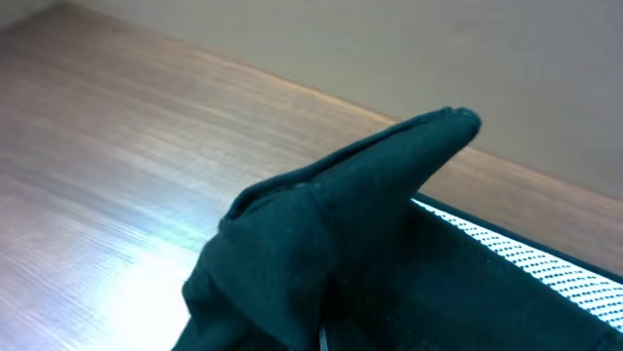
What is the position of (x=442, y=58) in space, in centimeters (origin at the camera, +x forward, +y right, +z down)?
(30.8, 12.8, -11.5)

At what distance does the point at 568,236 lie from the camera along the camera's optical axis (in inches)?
12.07

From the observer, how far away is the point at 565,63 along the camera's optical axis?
0.265 meters

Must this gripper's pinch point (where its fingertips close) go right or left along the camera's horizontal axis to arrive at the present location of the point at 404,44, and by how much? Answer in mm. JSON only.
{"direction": "right", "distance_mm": 93}

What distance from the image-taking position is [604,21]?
23.4cm

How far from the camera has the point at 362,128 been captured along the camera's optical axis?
378 millimetres

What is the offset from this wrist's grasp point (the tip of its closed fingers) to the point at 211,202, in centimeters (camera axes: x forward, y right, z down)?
(21.2, -9.7, -0.8)

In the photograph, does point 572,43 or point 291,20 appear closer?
point 572,43

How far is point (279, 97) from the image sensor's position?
404mm

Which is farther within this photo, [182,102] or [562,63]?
[182,102]

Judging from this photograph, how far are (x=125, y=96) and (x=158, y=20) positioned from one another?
13.5 cm

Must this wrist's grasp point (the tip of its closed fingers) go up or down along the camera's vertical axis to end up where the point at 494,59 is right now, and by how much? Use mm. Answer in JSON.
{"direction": "up", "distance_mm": 140}

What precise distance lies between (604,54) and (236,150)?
1.106 ft

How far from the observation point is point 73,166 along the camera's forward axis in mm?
324

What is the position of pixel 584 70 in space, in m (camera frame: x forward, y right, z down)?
(0.262, 0.228, -0.089)

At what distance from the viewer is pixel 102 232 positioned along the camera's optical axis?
282 millimetres

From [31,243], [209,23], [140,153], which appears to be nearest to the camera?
[31,243]

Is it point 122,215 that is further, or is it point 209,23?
point 209,23

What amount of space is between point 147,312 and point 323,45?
1.022 feet

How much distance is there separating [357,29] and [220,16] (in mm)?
181

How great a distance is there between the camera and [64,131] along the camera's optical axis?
0.351 m

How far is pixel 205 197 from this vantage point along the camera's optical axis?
1.018ft

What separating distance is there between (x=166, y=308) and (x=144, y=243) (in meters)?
0.065

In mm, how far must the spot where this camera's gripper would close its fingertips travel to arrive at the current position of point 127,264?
236

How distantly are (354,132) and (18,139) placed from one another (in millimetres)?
371

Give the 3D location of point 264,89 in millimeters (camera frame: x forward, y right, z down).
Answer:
(411, -63, -113)

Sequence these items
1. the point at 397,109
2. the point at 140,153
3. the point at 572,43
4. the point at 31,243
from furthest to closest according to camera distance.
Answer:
the point at 397,109, the point at 140,153, the point at 31,243, the point at 572,43
